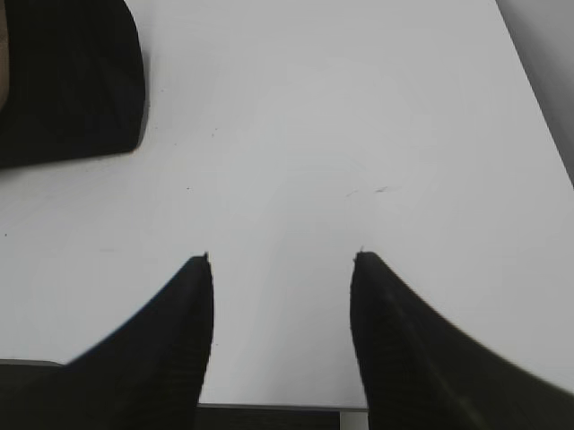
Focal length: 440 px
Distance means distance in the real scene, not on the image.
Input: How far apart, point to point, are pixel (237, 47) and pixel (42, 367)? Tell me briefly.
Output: distance from pixel (237, 47) to pixel (42, 367) is roughly 36.1 centimetres
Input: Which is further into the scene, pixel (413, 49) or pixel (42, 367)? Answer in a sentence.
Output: Looking at pixel (413, 49) and pixel (42, 367), the one further back is pixel (413, 49).
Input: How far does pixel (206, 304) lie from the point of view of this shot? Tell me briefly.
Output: Pixel (206, 304) is at a depth of 10.7 centimetres.
